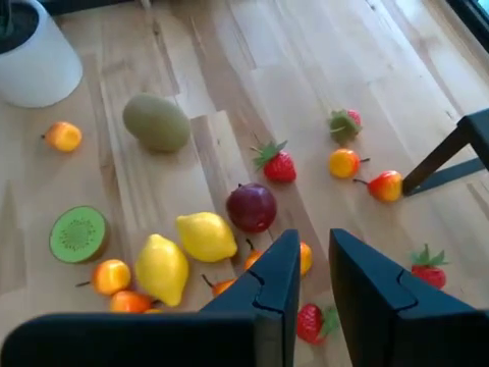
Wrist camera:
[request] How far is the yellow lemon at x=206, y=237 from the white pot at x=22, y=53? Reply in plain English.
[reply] About 26.1 centimetres, straight-line.
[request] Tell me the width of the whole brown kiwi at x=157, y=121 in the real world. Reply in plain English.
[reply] Roughly 6.9 centimetres.
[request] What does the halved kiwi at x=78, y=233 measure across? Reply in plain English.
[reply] That'd be about 4.8 centimetres.
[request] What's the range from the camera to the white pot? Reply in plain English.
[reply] Looks like 32.3 centimetres.
